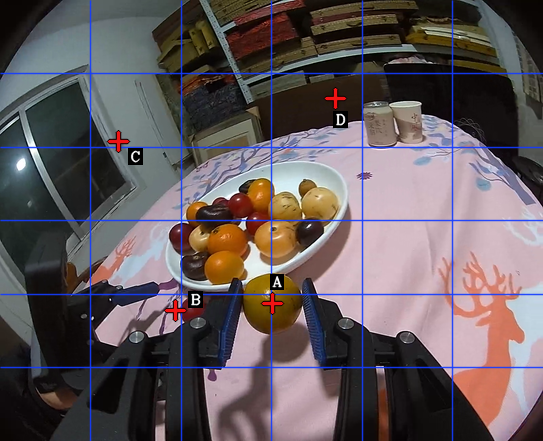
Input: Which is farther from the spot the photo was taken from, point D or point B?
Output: Point D
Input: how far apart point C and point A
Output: 62.2 inches
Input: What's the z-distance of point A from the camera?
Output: 4.3 inches
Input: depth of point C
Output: 41.8 inches
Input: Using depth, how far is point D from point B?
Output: 51.6 inches
